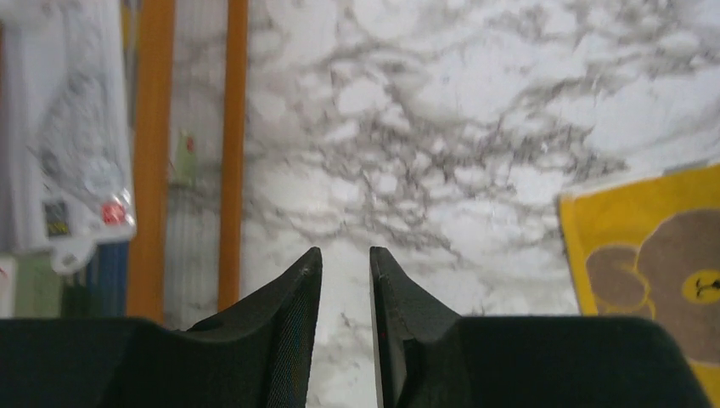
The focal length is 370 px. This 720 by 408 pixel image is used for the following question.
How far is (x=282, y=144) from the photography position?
0.40 m

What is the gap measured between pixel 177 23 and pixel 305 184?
22.6cm

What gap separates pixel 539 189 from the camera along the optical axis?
38.6 centimetres

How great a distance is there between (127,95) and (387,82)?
0.25 meters

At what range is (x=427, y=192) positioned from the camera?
390 millimetres

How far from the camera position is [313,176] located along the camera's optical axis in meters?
0.40

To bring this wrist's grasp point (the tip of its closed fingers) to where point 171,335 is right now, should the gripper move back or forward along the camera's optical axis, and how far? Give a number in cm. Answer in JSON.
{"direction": "back", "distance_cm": 11.0}

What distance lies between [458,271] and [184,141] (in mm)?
306

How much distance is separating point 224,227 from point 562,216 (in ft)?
1.15

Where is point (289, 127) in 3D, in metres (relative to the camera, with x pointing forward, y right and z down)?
(0.399, -0.080, -0.088)

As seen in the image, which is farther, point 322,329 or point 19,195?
point 322,329

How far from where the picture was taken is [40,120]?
9.51 inches

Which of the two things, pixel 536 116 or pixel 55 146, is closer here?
pixel 55 146

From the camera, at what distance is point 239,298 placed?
1.272 ft

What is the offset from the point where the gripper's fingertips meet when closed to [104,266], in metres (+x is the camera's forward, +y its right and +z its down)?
(0.090, -0.163, 0.019)

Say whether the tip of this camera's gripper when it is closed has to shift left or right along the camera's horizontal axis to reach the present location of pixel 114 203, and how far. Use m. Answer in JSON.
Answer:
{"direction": "left", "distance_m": 0.153}

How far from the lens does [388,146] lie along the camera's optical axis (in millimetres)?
394

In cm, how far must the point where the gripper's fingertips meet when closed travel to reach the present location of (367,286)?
24.6

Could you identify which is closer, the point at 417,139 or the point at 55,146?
the point at 55,146

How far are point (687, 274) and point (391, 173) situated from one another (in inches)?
12.64

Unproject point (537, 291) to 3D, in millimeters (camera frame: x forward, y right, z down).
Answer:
(381, 181, 86)

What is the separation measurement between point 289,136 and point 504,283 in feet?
0.90

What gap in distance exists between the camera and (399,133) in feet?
1.29

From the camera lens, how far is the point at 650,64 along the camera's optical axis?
15.35 inches

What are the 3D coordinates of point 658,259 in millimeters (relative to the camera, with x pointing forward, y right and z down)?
(377, 305, 53)
